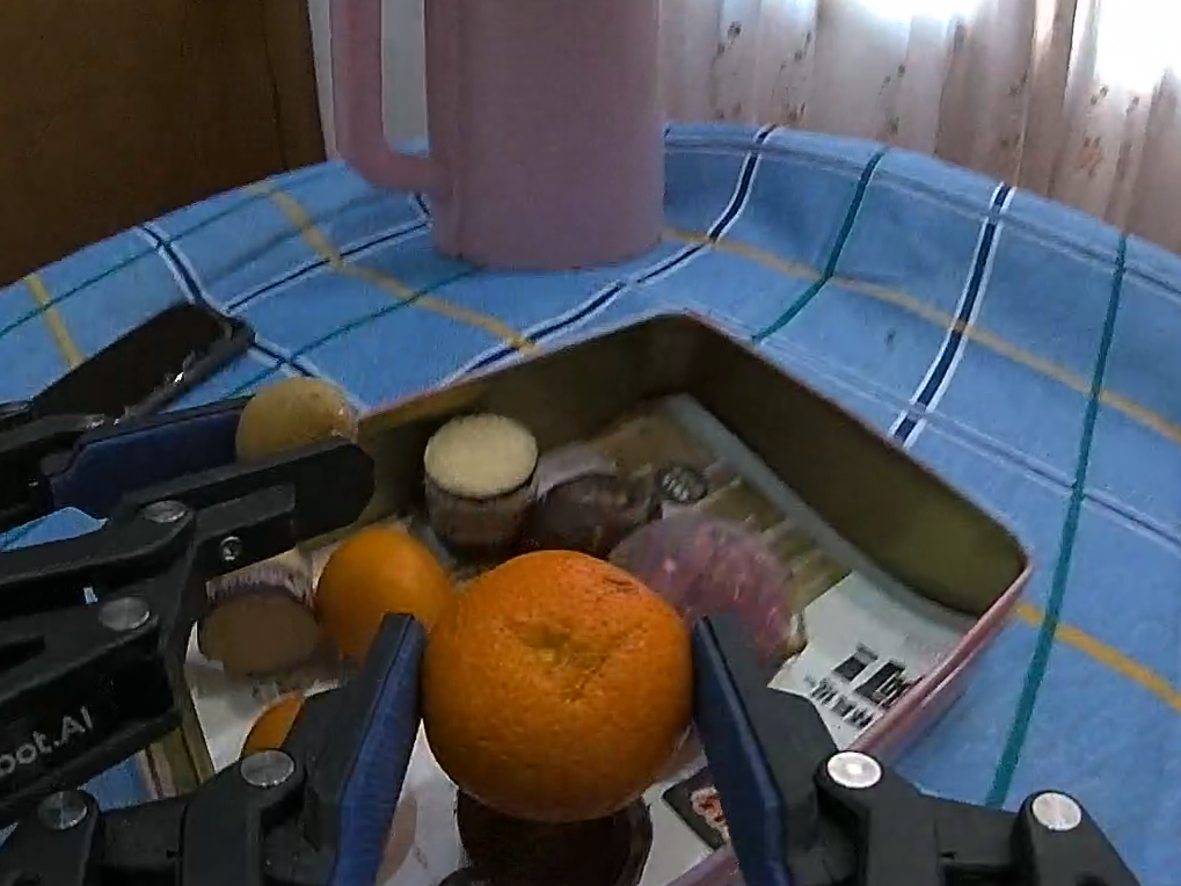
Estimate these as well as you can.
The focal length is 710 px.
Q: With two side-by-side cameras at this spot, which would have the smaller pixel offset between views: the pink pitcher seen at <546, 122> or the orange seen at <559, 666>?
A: The pink pitcher.
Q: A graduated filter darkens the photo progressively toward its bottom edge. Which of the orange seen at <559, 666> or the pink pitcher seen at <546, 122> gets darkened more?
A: The orange.
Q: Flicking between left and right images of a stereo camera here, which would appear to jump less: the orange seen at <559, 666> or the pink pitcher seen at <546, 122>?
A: The pink pitcher.
